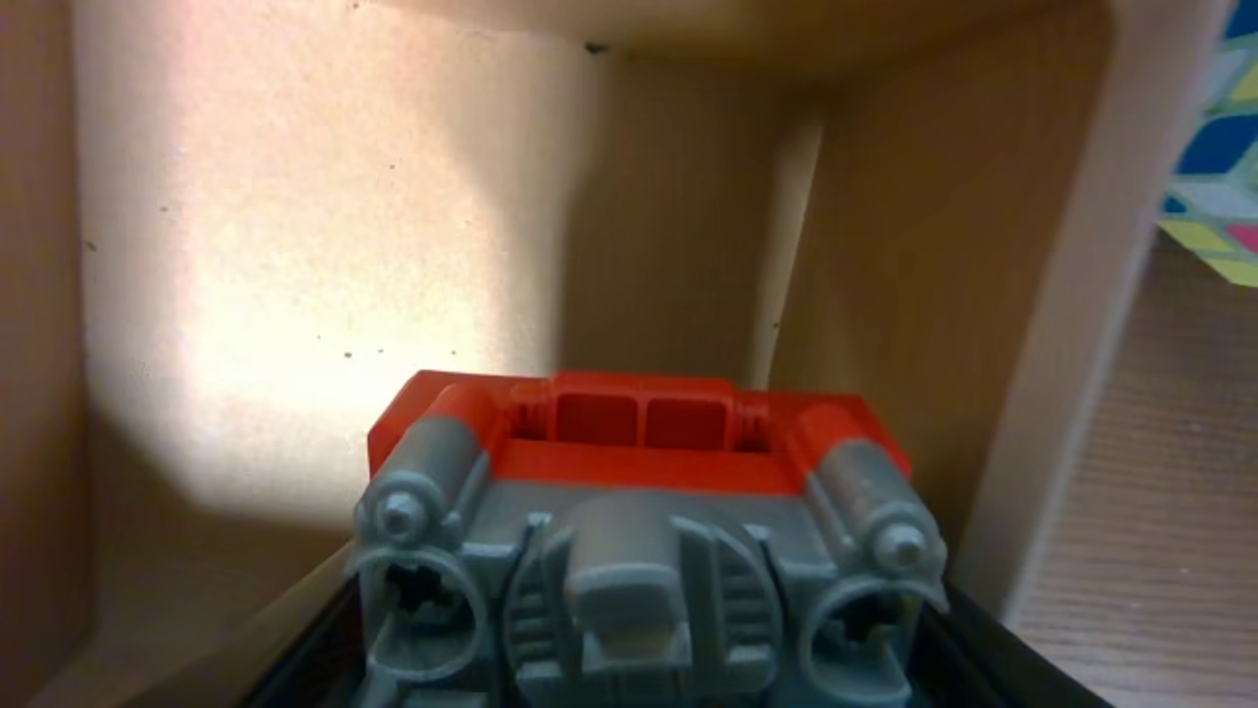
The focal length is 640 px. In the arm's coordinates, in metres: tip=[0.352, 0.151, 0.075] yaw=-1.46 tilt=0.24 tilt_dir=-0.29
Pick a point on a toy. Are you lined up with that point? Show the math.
Toy: pixel (649, 541)
Going straight down, the gripper lands at: (595, 415)
Gap right in the image ~ -0.001 m
Gap up in the image ~ 0.022 m, ignoring height (the point only appears below the landing spot because of the viewpoint)
Image right, in the arm's axes = (cos(yaw), sin(yaw)) = (cos(-1.46), sin(-1.46)) = (0.111, -0.994)
Image up, in the arm's axes = (-sin(yaw), cos(yaw)) = (0.994, 0.111)
Move = gap right * image right + gap up * image up = -0.001 * (0.111, -0.994) + 0.022 * (0.994, 0.111) = (0.022, 0.003) m
Goal = tip + move = (0.352, 0.151) + (0.022, 0.003) = (0.374, 0.154) m
Length of the move = sqrt(0.022**2 + 0.003**2) = 0.022 m
Lined up (within 0.02 m)? 0.022 >= 0.02, so no
